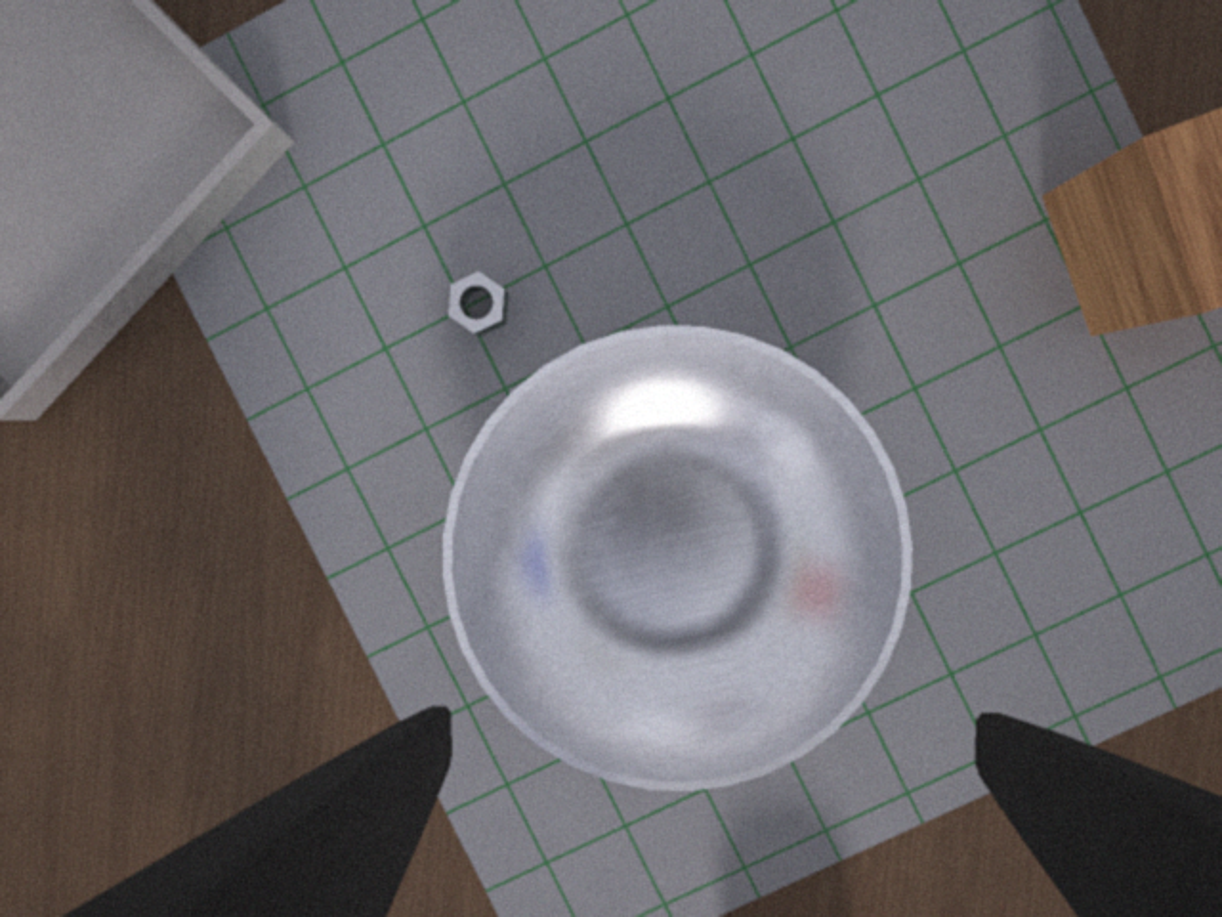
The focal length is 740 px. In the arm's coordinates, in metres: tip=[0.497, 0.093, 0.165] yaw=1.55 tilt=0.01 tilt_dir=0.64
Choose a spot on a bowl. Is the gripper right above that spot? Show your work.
Bowl: pixel (676, 558)
Spot straight below the gripper: (671, 567)
Gap right in the image: about 0.002 m
Gap up in the image: about 0.003 m
Image right, in the arm's axes = (cos(yaw), sin(yaw)) = (cos(1.55), sin(1.55)) = (0.021, 1.000)
Image up, in the arm's axes = (-sin(yaw), cos(yaw)) = (-1.000, 0.021)
Move = gap right * image right + gap up * image up = 0.002 * (0.021, 1.000) + 0.003 * (-1.000, 0.021) = (-0.003, 0.002) m
New position = tip + move = (0.497, 0.093) + (-0.003, 0.002) = (0.494, 0.095) m
Length of the move = sqrt((-0.003)^2 + 0.002^2) = 0.004 m
Lined up (within 0.02 m)? 0.004 < 0.02, so yes
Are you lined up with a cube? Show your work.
Cube: pixel (1146, 228)
Spot straight below the gripper: (671, 567)
Gap right in the image: about 0.142 m
Gap up in the image: about 0.110 m
Image right, in the arm's axes = (cos(yaw), sin(yaw)) = (cos(1.55), sin(1.55)) = (0.021, 1.000)
Image up, in the arm's axes = (-sin(yaw), cos(yaw)) = (-1.000, 0.021)
Move = gap right * image right + gap up * image up = 0.142 * (0.021, 1.000) + 0.110 * (-1.000, 0.021) = (-0.107, 0.144) m
New position = tip + move = (0.497, 0.093) + (-0.107, 0.144) = (0.390, 0.237) m
Length of the move = sqrt((-0.107)^2 + 0.144^2) = 0.179 m
Lined up (within 0.02 m)? 0.179 >= 0.02, so no
